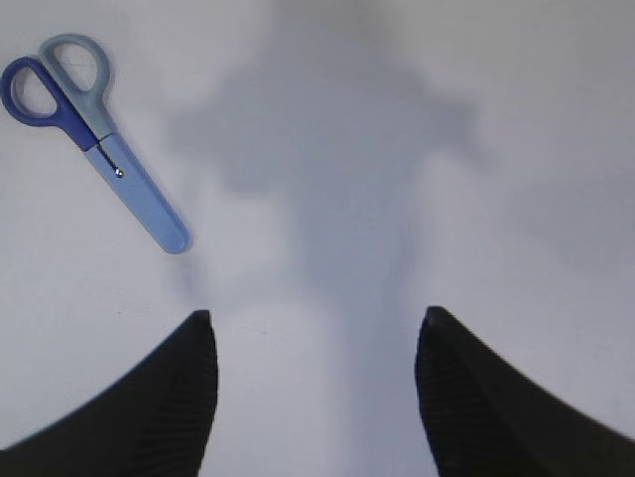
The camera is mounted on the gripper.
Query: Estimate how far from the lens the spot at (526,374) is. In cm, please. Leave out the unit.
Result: 28.6
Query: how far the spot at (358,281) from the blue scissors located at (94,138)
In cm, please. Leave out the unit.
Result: 15.7
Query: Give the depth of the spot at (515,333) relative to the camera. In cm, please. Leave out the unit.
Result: 28.3
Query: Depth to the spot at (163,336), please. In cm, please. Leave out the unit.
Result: 26.7
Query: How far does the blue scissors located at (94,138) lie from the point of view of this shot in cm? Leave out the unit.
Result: 24.9
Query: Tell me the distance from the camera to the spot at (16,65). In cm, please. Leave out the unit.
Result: 24.3
